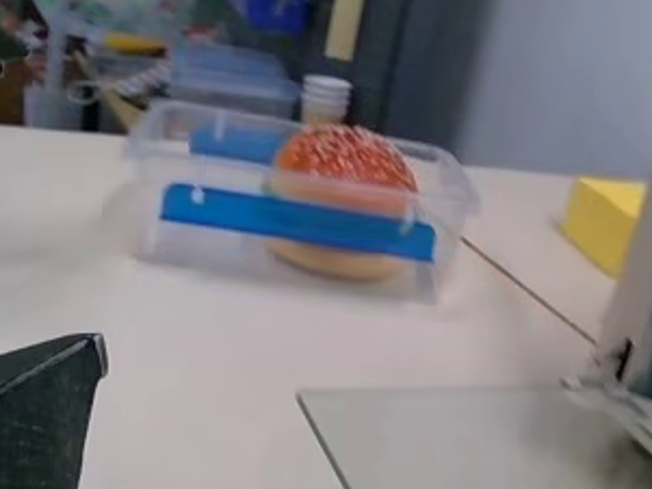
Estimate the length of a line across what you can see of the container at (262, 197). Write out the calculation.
Actual size ≈ 17.7 cm
Edge pixels: (138, 176), (460, 231)
Size in pixels = √((460 − 138)² + (231 − 176)²) = 327 px
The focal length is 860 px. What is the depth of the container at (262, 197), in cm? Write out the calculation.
Depth = focal length × actual size / size in pixels = 860 × 17.7 / 327 = 46.6 cm
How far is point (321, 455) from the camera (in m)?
0.340
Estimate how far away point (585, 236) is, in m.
0.648
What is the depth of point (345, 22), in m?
1.058
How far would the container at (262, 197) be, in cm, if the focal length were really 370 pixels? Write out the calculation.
Depth = focal length × actual size / size in pixels = 370 × 17.7 / 327 = 20.0 cm
